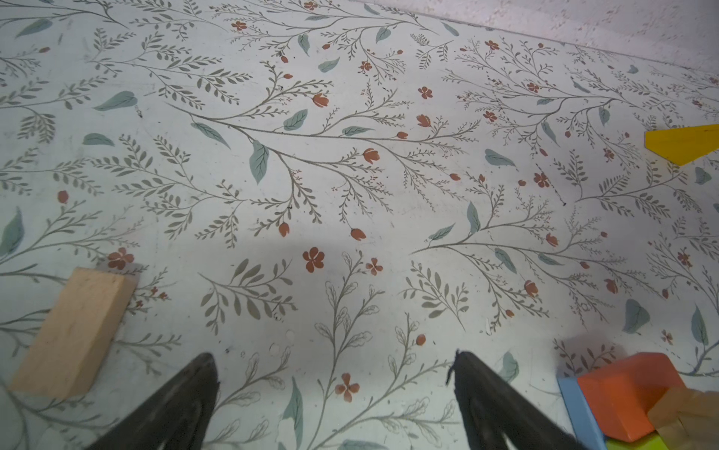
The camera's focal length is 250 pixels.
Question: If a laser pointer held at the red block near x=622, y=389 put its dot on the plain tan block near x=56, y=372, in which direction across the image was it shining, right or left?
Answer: left

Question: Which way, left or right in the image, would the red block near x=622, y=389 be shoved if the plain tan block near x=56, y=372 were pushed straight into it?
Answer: right

